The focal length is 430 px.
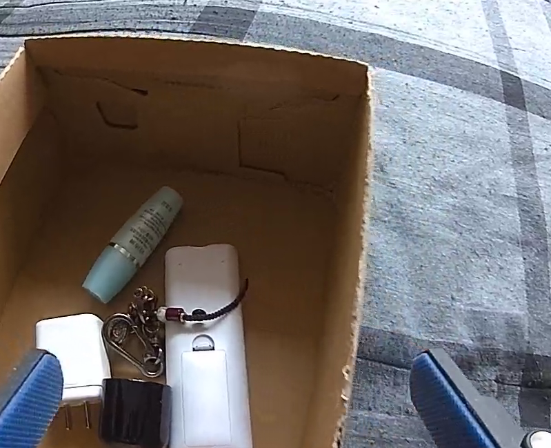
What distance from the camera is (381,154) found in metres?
0.330

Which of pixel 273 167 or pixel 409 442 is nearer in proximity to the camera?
pixel 409 442

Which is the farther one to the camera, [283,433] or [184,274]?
[184,274]

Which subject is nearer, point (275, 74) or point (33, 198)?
point (275, 74)

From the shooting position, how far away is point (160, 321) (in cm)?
25.0

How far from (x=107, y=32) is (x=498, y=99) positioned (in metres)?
0.412

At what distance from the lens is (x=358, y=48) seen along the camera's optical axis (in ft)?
1.285

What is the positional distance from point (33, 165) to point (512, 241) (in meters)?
0.364

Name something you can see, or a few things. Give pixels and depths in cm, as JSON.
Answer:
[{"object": "white square charger", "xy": [75, 355], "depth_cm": 21.3}, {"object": "long white remote", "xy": [209, 359], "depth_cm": 22.6}]

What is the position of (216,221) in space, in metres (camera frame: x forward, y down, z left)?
(0.291, -0.002, 0.041)

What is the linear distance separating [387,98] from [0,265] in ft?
1.115

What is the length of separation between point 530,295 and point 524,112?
20.1 cm

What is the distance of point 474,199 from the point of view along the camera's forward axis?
31.5 cm

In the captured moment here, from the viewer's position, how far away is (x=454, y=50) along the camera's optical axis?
0.407 metres

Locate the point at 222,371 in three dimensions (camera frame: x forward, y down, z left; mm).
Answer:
(223, 81, 28)

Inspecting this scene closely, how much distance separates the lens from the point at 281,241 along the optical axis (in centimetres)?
28.6

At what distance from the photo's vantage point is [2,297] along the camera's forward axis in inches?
9.63

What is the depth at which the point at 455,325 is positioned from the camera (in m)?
0.266
